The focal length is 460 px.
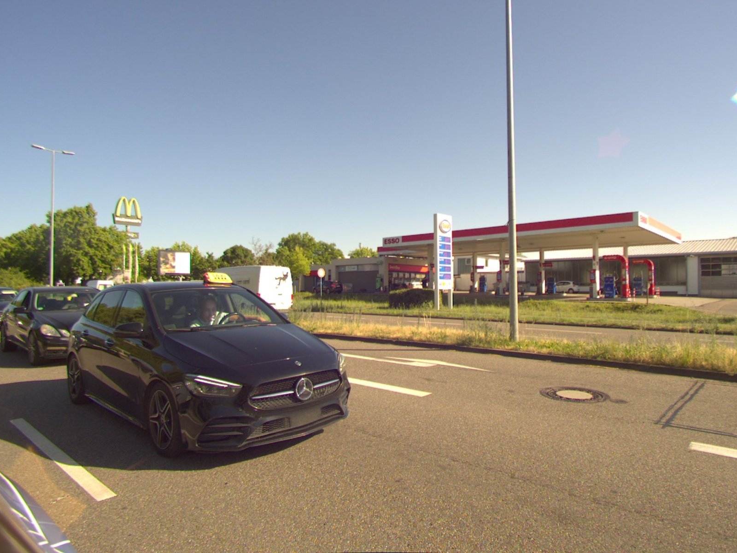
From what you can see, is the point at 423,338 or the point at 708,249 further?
the point at 708,249

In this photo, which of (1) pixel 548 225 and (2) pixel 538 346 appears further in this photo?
(1) pixel 548 225

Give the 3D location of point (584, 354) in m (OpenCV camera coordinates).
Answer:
(3.95, 1.38, 8.23)

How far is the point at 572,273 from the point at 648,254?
27.7 feet

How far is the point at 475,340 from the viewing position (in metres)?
10.0

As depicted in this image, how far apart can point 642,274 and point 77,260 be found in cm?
8617

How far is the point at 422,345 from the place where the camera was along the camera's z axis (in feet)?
34.0

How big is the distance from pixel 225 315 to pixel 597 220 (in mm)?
31698

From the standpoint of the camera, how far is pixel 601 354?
804cm

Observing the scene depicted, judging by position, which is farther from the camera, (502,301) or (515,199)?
(502,301)

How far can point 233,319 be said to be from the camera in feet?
19.9

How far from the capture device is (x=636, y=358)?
25.1 ft

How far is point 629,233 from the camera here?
3517 cm

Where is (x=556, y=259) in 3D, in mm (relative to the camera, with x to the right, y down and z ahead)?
(23756, -2115, 57128)

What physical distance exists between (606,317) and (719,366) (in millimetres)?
17692

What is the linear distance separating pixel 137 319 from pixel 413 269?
5463 centimetres

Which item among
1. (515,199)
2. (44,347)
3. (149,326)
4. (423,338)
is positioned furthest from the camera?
(423,338)

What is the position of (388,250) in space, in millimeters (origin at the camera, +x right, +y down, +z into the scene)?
(2379, -2993, 54146)

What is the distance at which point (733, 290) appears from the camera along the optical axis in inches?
1761

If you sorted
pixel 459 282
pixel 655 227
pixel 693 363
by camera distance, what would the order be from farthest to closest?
1. pixel 459 282
2. pixel 655 227
3. pixel 693 363

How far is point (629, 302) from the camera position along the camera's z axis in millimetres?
32986

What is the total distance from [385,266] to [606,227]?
27.6m

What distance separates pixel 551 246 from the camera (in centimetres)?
4497
